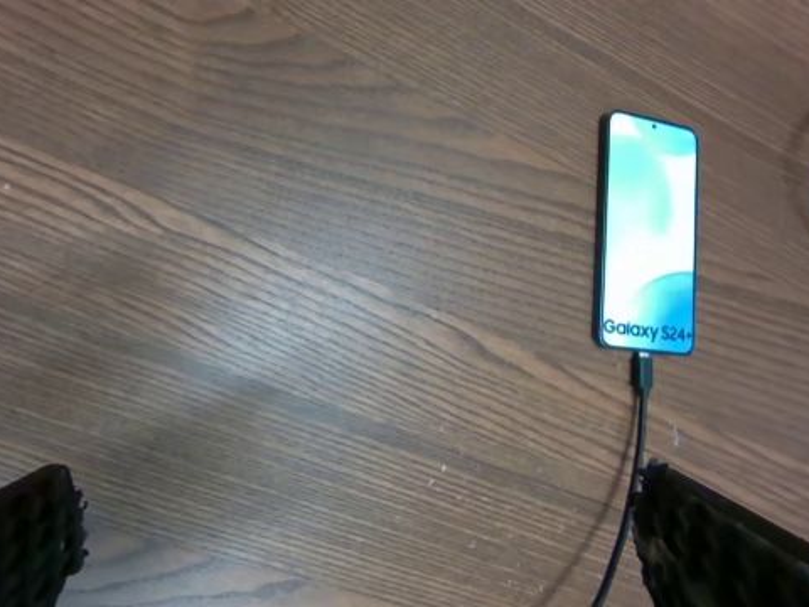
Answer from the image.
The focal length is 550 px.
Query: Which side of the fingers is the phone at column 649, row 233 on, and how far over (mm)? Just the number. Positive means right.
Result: 203
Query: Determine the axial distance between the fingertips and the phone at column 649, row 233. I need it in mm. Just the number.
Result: 274
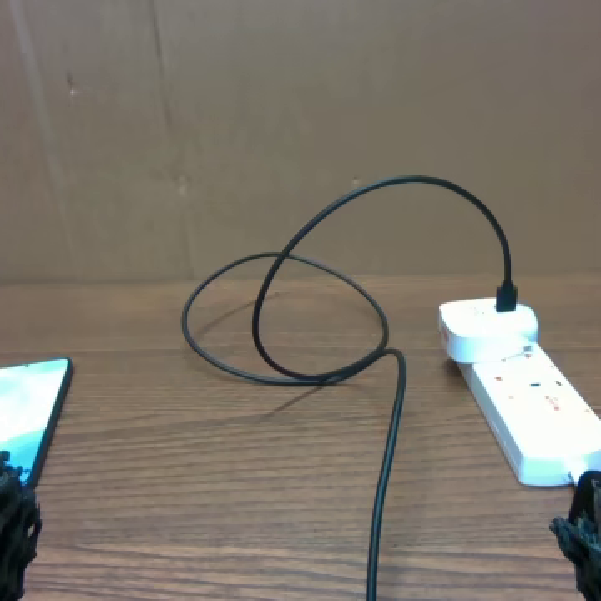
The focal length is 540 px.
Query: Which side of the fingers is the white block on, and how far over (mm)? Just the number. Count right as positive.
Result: 130
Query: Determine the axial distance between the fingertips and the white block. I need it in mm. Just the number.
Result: 287
